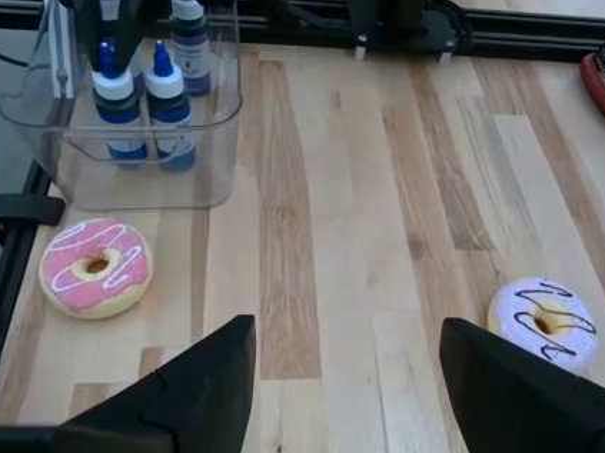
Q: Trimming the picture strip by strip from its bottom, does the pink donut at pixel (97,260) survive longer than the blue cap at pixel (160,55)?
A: No
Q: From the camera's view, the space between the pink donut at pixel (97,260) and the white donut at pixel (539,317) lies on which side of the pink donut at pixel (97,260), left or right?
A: Right
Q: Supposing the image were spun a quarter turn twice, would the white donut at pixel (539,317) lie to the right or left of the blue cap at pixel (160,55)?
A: Left
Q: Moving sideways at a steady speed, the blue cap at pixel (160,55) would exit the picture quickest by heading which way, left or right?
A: Left
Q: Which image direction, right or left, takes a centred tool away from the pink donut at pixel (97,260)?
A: Right
